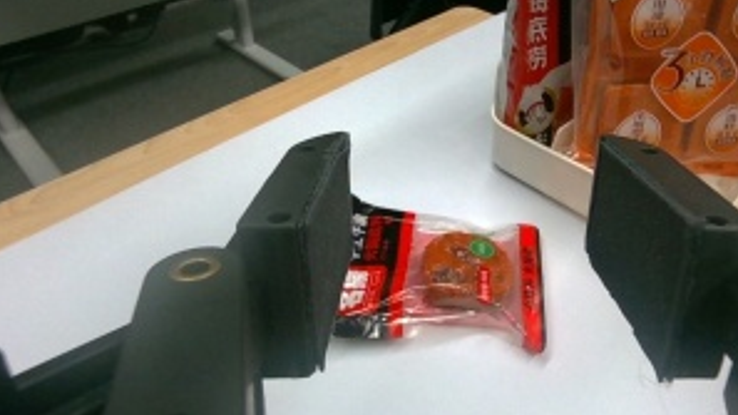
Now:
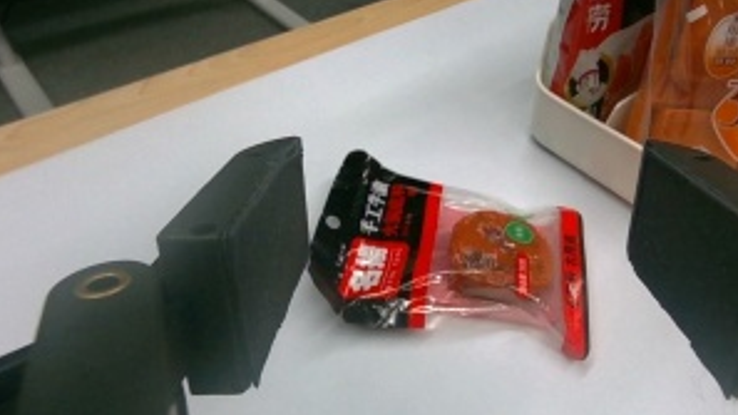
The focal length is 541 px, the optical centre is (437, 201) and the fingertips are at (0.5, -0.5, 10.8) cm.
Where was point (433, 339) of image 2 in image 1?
[412, 345]
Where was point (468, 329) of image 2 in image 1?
[442, 334]
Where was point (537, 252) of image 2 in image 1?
[499, 264]
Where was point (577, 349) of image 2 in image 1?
[536, 344]
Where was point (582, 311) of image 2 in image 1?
[539, 312]
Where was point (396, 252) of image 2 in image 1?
[375, 274]
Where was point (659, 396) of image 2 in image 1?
[608, 381]
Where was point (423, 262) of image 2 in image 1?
[399, 280]
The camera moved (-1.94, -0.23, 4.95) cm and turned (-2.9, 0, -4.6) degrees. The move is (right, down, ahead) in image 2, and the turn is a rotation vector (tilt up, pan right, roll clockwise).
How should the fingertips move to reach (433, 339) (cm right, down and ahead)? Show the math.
Same point in image 1: (412, 345)
Lens distortion: small
Corrected for the turn = (412, 345) rotated by (2.9, 0, 4.6) degrees = (402, 314)
Disparity in x = 402 − 433 = -31 px
Pixels from centre = 402 − 437 = -35 px
Depth = (focal length × move right − pixels from centre × move ahead) / disparity = (541 × (-1.94) − (-35) × 4.95) / (-31) = (-1049.54 − (-173.25)) / (-31) = -876.29 / (-31) = 28.3 cm
Right of the camera = (x − centre x) × depth / focal length = (433 − 437) × 28.3 / 541 = -0.2 cm
Down from the camera = (y − centre y) × depth / focal length = (339 − 201) × 28.3 / 541 = 7.2 cm
From the fingertips = (right, down, depth) − fingertips = (-0.2, 7.2, 28.3) − (0.5, -0.5, 10.8) = (-0.7, 7.7, 17.5) cm
Would closing now pinch that exact spot? no
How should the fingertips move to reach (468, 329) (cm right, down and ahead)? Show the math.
Same point in image 1: (442, 334)
Lens distortion: small
Corrected for the turn = (442, 334) rotated by (2.9, 0, 4.6) degrees = (432, 305)
Disparity in x = 432 − 468 = -36 px
Pixels from centre = 432 − 437 = -5 px
Depth = (focal length × move right − pixels from centre × move ahead) / disparity = (541 × (-1.94) − (-5) × 4.95) / (-36) = (-1049.54 − (-24.75)) / (-36) = -1024.79 / (-36) = 28.5 cm
Right of the camera = (x − centre x) × depth / focal length = (468 − 437) × 28.5 / 541 = 1.6 cm
Down from the camera = (y − centre y) × depth / focal length = (329 − 201) × 28.5 / 541 = 6.7 cm
From the fingertips = (right, down, depth) − fingertips = (1.6, 6.7, 28.5) − (0.5, -0.5, 10.8) = (1.1, 7.2, 17.7) cm
Would closing now pinch that exact spot? no
